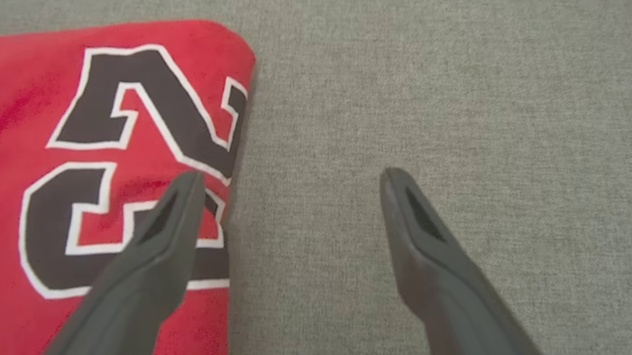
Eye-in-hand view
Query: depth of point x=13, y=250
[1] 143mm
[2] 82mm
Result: 1
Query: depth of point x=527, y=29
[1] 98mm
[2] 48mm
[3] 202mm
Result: 3
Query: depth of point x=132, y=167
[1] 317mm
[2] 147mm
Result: 2
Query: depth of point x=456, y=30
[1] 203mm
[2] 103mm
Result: 1
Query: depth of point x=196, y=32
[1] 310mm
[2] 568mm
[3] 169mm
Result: 3
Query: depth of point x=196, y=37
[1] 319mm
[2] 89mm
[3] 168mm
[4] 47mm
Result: 3
